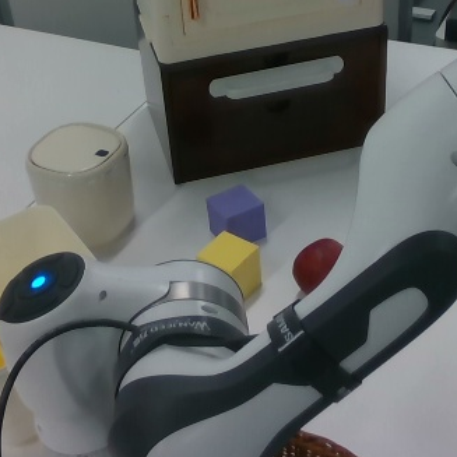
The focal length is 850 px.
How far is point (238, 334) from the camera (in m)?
0.587
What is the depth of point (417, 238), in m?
0.500
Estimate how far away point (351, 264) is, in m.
0.511
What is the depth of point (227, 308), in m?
0.601
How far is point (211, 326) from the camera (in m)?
0.576
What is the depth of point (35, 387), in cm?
59.3
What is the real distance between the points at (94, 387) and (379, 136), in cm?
26.5
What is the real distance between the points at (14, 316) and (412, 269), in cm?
26.8
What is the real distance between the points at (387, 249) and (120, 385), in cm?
20.2
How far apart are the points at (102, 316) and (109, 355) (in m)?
0.033
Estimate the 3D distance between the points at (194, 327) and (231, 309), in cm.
4.2
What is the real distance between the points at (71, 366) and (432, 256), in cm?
25.7
